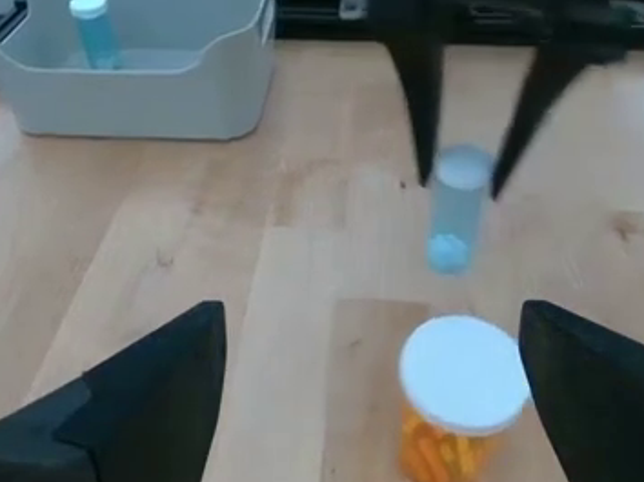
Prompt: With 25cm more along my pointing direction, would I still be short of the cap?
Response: nope

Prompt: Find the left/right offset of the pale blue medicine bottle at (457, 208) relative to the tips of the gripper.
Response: 4.8cm right

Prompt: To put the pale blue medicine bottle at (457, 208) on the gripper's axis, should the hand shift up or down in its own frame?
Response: down

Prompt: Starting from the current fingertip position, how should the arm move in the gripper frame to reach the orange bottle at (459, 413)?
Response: 3.4cm right, 6.7cm down, 6.4cm forward

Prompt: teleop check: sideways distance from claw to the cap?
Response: 5.1cm right

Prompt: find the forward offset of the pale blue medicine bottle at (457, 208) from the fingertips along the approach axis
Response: roughly 15.1cm

